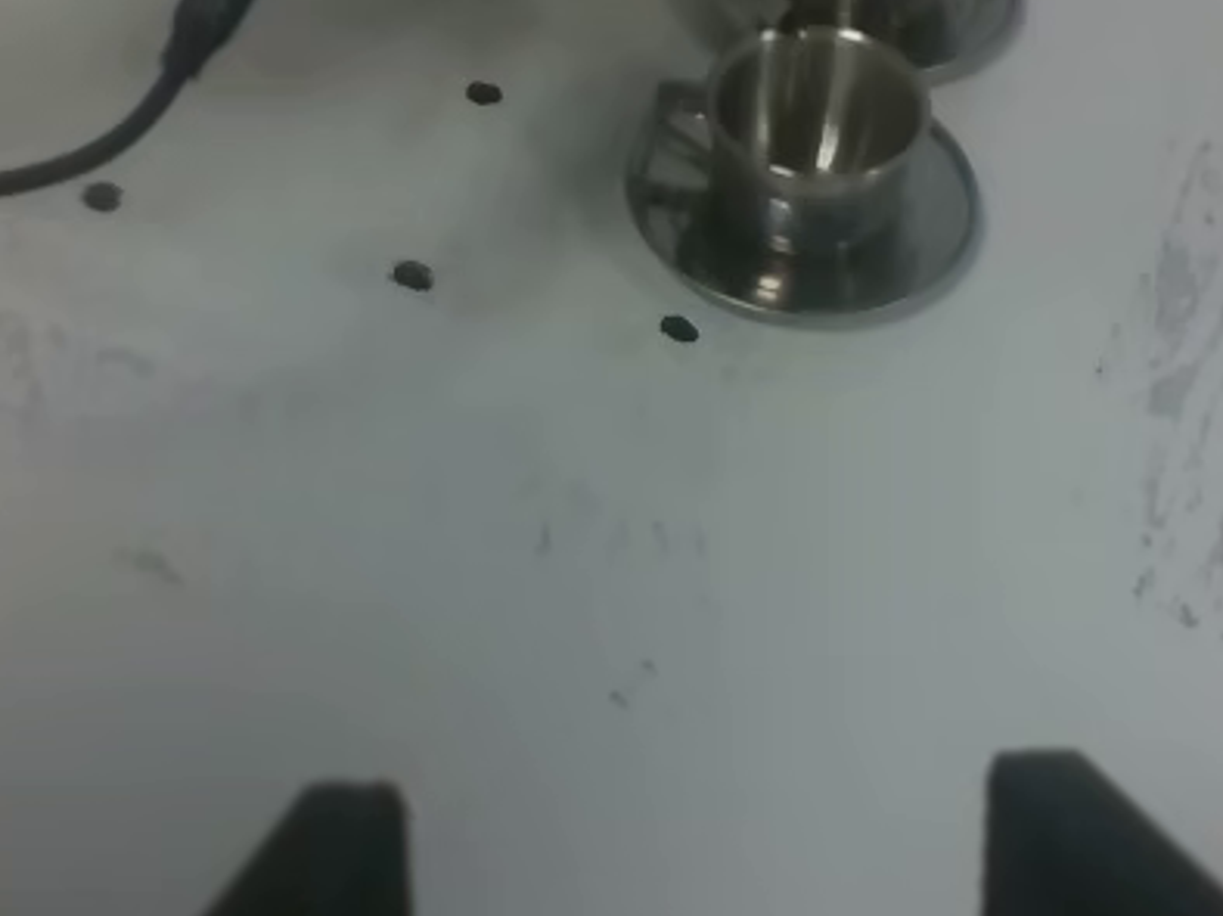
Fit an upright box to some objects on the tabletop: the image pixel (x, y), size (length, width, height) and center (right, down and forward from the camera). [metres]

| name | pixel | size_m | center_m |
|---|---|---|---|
| metal saucer | [668, 169] | [0.096, 0.067, 0.017] | [0.052, -0.063, 0.505] |

